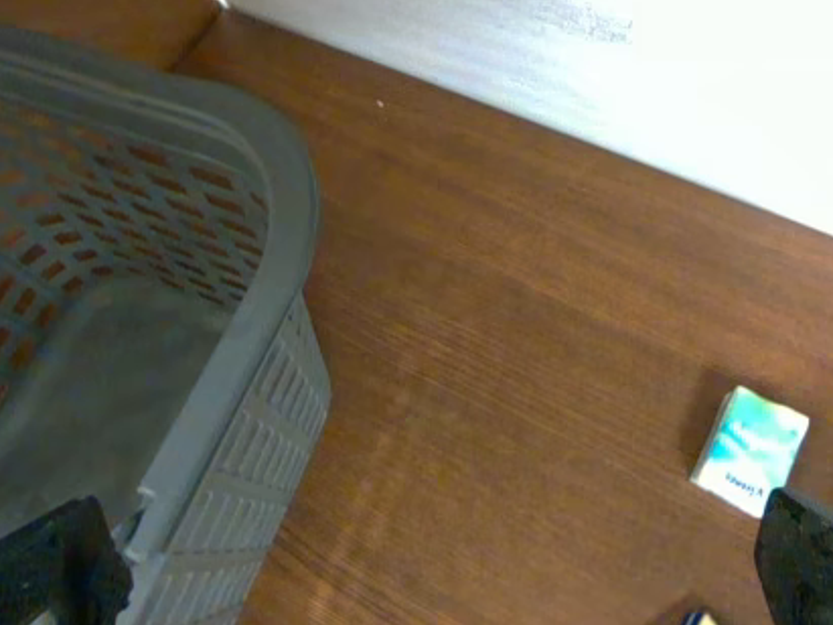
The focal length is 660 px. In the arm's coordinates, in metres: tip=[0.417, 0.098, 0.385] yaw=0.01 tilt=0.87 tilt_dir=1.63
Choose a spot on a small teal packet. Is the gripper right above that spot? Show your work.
Small teal packet: pixel (754, 439)
Where the gripper would land: (472, 572)
Error right in the picture ≈ 0.198 m
Error up in the picture ≈ 0.086 m
Picture right, in the arm's axes = (cos(yaw), sin(yaw)) = (cos(0.01), sin(0.01)) = (1.000, 0.010)
Picture up, in the arm's axes = (-sin(yaw), cos(yaw)) = (-0.010, 1.000)
Move = error right × picture right + error up × picture up = 0.198 × (1.000, 0.010) + 0.086 × (-0.010, 1.000) = (0.197, 0.088) m
Target = tip + move = (0.417, 0.098) + (0.197, 0.088) = (0.614, 0.186) m
Distance to move = √(0.197² + 0.088²) = 0.216 m
Lined up (within 0.02 m)? 0.216 ≥ 0.02, so no
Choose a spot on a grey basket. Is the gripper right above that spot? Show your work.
Grey basket: pixel (21, 171)
Where the gripper would land: (472, 572)
Error right in the picture ≈ -0.277 m
Error up in the picture ≈ 0.226 m
Picture right, in the arm's axes = (cos(yaw), sin(yaw)) = (cos(0.01), sin(0.01)) = (1.000, 0.010)
Picture up, in the arm's axes = (-sin(yaw), cos(yaw)) = (-0.010, 1.000)
Move = error right × picture right + error up × picture up = -0.277 × (1.000, 0.010) + 0.226 × (-0.010, 1.000) = (-0.279, 0.223) m
Target = tip + move = (0.417, 0.098) + (-0.279, 0.223) = (0.138, 0.321) m
Distance to move = √((-0.279)² + 0.223²) = 0.357 m
Lined up (within 0.02 m)? 0.357 ≥ 0.02, so no
